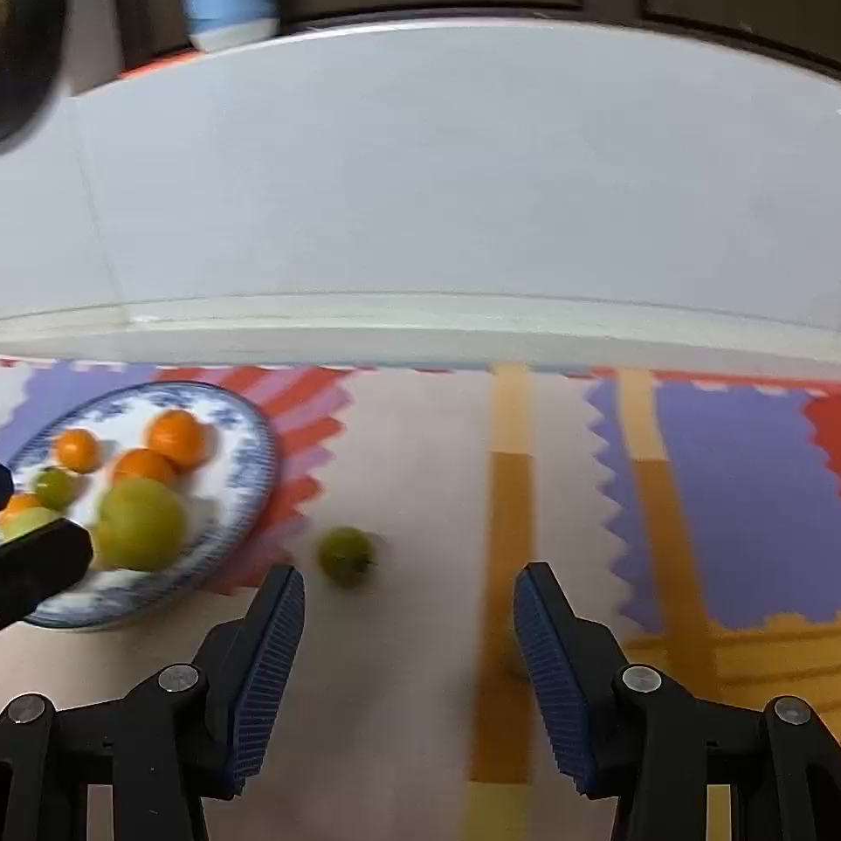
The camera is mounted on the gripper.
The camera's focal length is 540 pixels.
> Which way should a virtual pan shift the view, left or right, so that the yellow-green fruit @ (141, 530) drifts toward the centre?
left
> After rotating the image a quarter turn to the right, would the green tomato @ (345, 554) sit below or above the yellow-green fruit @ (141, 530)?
below
